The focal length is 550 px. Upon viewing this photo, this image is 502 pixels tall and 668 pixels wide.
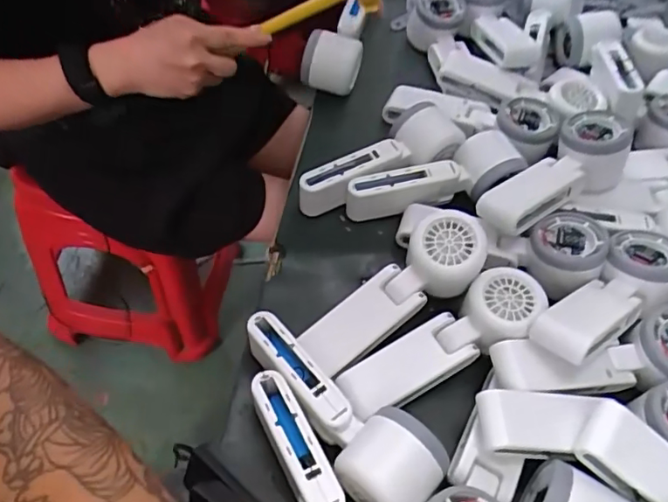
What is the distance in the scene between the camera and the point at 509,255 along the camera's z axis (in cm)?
46.6

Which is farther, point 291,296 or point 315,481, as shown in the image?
point 291,296

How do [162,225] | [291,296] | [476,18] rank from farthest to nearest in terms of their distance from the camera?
[162,225] > [476,18] > [291,296]

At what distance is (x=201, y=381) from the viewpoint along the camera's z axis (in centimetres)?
119.5

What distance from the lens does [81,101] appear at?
524 mm

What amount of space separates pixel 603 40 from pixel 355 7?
10.36 inches

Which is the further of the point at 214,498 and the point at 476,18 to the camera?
the point at 476,18

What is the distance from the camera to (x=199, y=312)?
3.550 ft

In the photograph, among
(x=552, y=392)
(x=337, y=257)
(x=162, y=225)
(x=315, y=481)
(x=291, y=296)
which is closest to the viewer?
(x=315, y=481)

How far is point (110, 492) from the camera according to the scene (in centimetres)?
29.3

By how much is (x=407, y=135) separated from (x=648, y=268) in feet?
0.75

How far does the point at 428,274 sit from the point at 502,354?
0.255 ft

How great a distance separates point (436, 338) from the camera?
0.42m

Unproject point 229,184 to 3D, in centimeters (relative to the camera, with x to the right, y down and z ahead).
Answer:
(-13.2, -8.3, 68.4)

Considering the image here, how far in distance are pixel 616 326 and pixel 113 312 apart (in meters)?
0.86

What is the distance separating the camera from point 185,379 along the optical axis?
1.20 m

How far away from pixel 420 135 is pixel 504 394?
0.26 m

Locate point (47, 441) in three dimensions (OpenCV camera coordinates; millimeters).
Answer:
(-160, 106, 301)

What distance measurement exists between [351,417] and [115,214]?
505 millimetres

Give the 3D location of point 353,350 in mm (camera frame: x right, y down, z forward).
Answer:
(14, 74, 411)

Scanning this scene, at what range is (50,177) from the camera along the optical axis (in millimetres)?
695

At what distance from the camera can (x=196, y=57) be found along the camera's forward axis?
513mm

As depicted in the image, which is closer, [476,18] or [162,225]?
[476,18]
